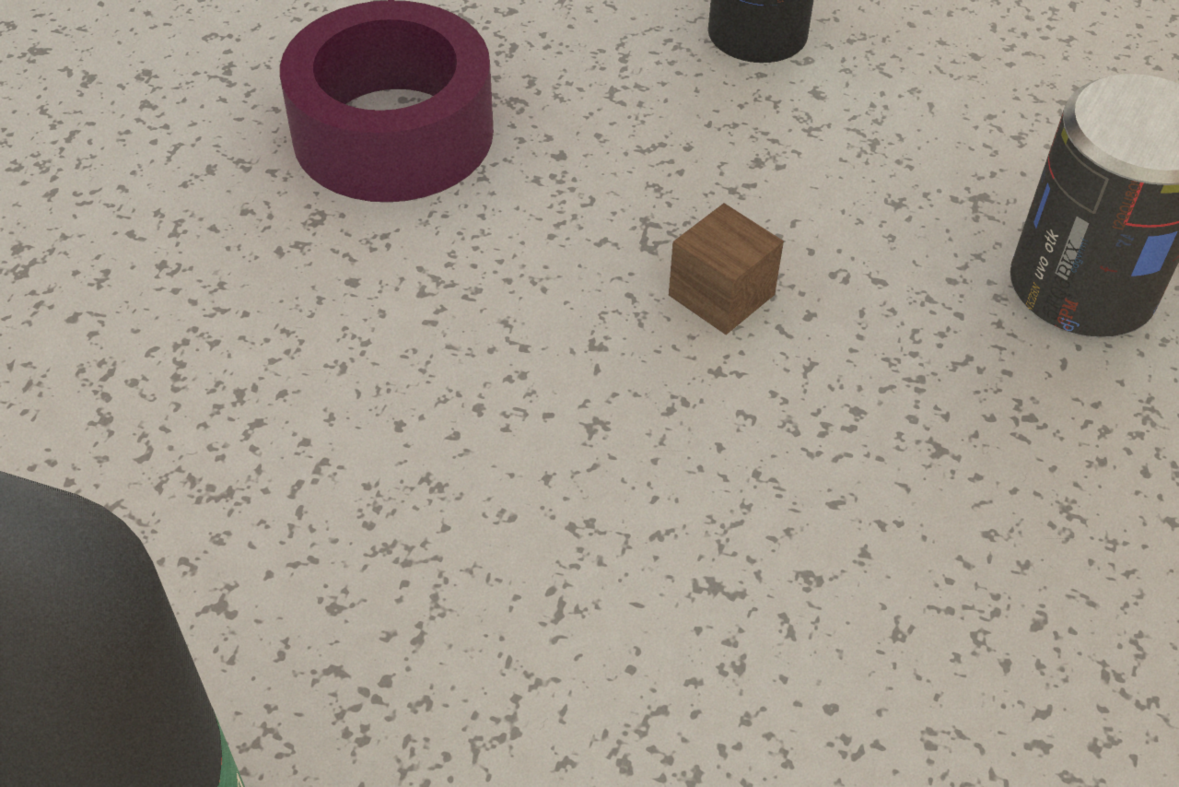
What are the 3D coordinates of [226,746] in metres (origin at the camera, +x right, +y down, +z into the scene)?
(-0.105, 0.102, 0.416)

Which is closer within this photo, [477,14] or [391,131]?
[391,131]

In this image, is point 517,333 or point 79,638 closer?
point 79,638

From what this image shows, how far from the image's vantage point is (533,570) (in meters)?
0.626

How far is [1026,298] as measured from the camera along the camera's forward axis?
71.9 cm

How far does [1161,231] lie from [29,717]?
531 millimetres

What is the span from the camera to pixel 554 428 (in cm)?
67.5

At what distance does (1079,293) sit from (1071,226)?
0.038 metres

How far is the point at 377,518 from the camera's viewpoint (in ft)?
2.105

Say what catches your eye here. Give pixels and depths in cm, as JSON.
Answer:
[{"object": "can", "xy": [1104, 210], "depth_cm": 65.1}]

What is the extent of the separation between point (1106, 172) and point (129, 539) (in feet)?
1.520

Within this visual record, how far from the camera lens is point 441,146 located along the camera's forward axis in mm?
752

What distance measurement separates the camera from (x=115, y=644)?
0.327 m

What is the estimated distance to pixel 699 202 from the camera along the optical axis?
2.534ft

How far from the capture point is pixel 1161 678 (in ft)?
1.958

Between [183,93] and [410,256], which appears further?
[183,93]

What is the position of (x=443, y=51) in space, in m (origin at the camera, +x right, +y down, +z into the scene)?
(-0.080, -0.187, 0.791)

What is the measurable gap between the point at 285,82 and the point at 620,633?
0.348 m
